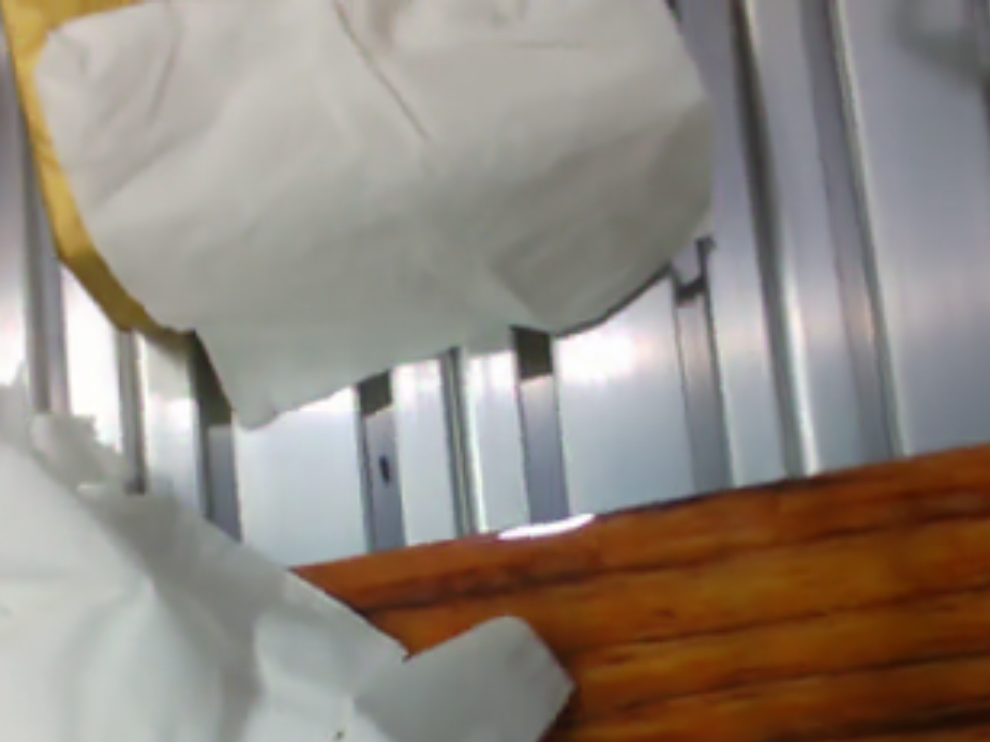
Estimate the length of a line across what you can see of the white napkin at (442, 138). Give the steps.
Real size ≈ 12.8 cm
Endpoints: (97, 244), (688, 63)
Size in pixels = √((688 - 97)² + (244 - 63)²) = 618 px
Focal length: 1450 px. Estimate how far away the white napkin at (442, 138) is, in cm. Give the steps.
Depth = focal length · real size / size in pixels = 1450 · 12.8 / 618 = 30.0 cm
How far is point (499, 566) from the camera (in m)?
0.341
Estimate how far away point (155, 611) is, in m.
0.307
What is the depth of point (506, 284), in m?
0.329
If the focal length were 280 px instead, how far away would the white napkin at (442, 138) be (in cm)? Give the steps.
Depth = focal length · real size / size in pixels = 280 · 12.8 / 618 = 5.8 cm
